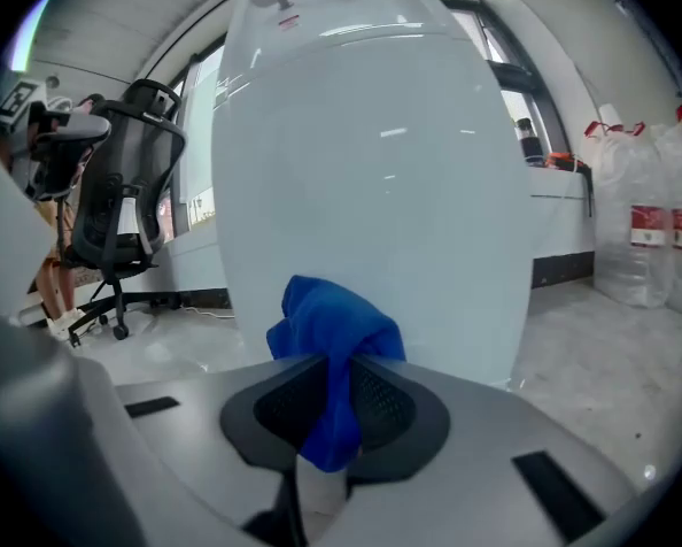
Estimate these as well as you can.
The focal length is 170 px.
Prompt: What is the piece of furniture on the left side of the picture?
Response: A black office chair

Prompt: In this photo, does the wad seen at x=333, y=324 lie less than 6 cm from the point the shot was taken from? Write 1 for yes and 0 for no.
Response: 0

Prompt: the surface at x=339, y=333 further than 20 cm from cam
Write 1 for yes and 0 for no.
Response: 0

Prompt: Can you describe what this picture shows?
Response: A gripper holds a blue cloth against a glossy white surface in a room with an office chair, windows and large clear plastic bags.

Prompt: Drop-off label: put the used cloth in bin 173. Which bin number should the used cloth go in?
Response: Bin 173

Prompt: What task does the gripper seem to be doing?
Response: Wiping a white surface with a cloth

